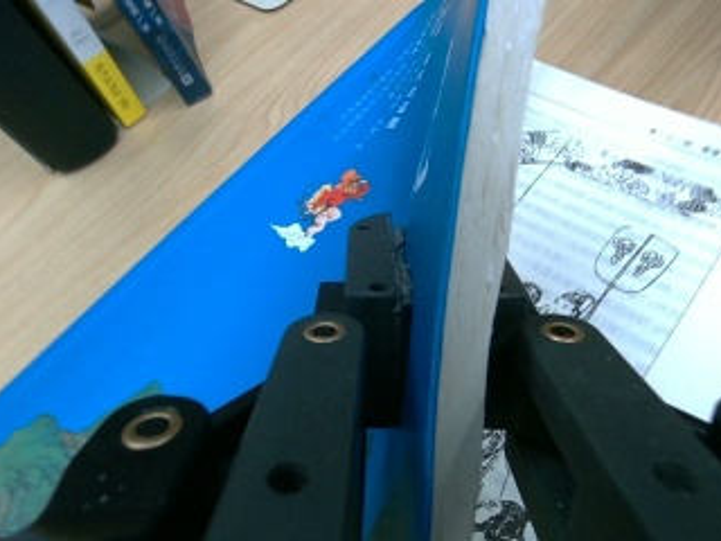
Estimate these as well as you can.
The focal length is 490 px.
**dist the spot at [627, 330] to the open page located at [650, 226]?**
1.7 inches.

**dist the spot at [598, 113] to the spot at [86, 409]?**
9.3 inches.

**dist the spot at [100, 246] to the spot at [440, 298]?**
7.9 inches.

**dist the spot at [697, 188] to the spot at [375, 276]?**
6.2 inches.

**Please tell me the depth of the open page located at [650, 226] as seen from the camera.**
6.8 inches.

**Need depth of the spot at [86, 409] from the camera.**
7.1 inches.

